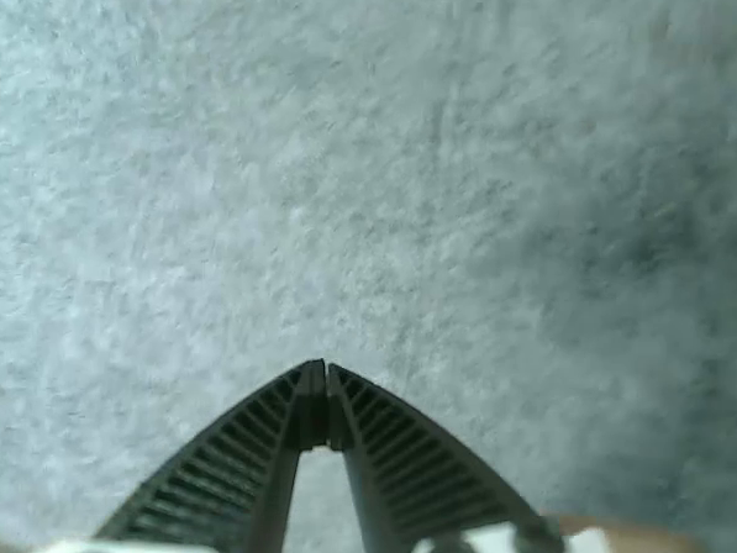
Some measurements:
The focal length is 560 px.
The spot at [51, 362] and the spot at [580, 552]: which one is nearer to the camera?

spot at [580, 552]

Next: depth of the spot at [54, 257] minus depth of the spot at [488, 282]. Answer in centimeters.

5.7

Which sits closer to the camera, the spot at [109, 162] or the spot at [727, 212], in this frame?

spot at [727, 212]

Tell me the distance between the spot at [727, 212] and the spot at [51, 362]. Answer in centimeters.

31.7

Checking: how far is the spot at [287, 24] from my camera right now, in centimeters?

25.8

